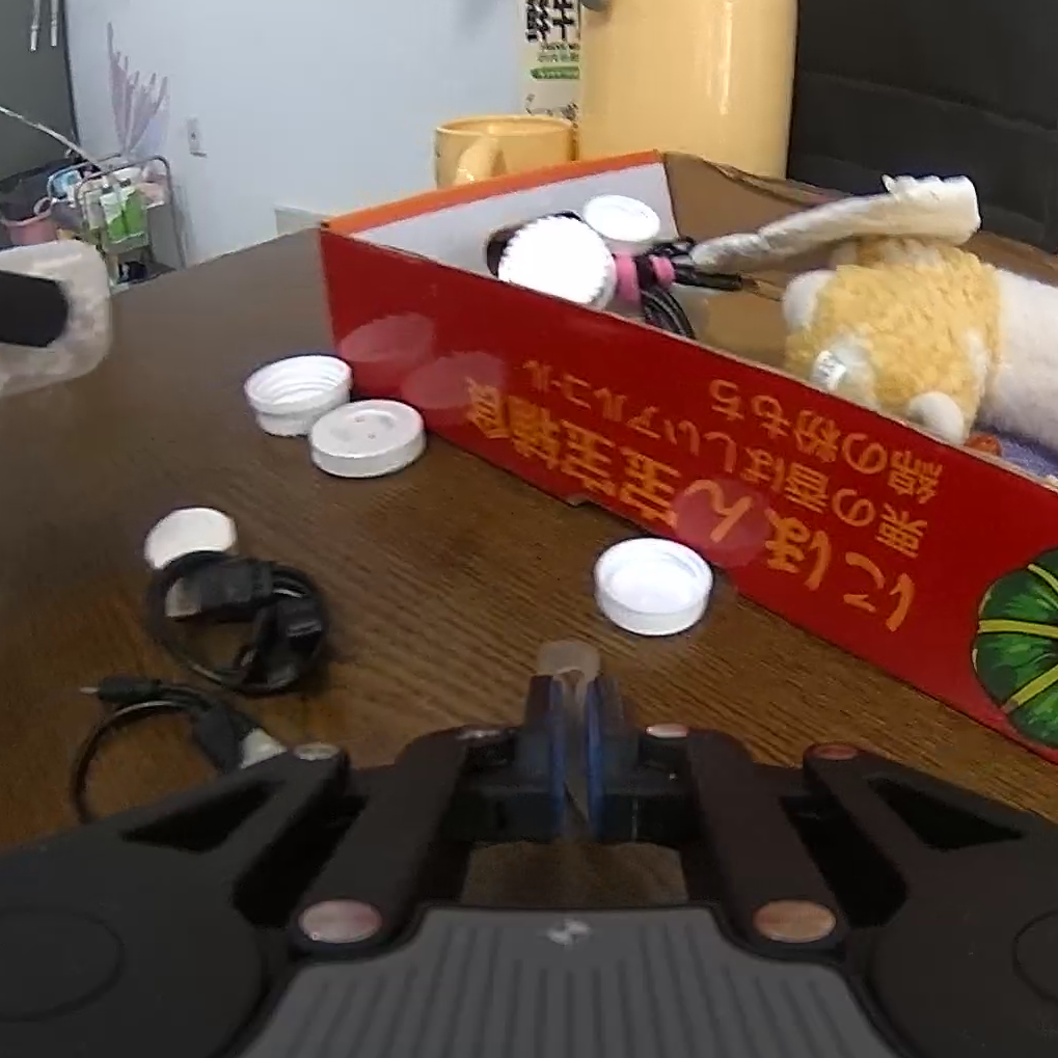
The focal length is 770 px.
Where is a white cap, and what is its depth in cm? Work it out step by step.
Position in the image: (653, 588)
Edge pixels: (594, 587), (712, 587)
Size in pixels = 712 - 594 = 118 px
True size ~ 3.1 cm
Distance = focal length * true size / size in pixels = 770 * 3.1 / 118 = 20.2 cm
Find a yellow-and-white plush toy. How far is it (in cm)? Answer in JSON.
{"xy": [966, 354], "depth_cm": 17.4}
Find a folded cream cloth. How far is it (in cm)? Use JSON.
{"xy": [864, 216], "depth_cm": 19.6}
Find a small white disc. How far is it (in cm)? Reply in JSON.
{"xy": [192, 534], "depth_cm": 21.2}
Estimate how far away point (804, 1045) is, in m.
0.041
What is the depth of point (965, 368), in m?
0.172
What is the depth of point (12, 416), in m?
0.307
